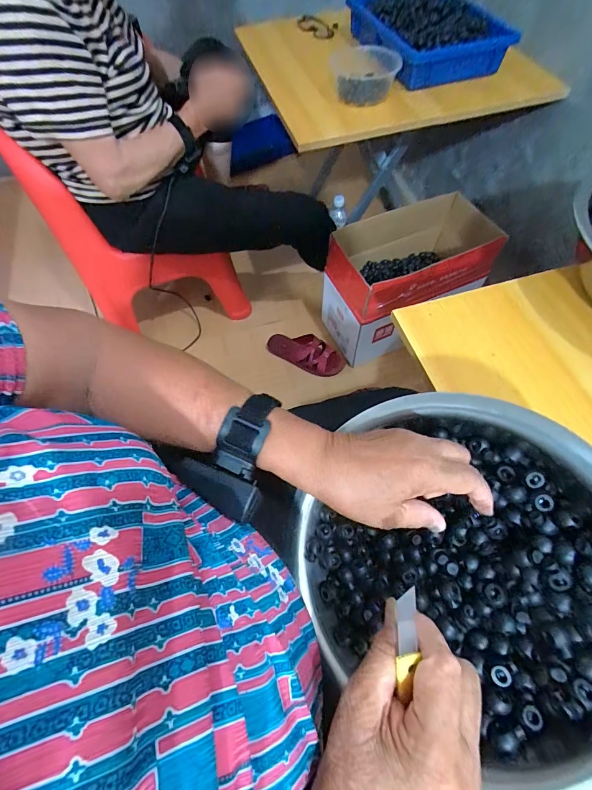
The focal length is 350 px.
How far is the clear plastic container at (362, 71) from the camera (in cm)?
76.6
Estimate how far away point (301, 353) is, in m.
1.000
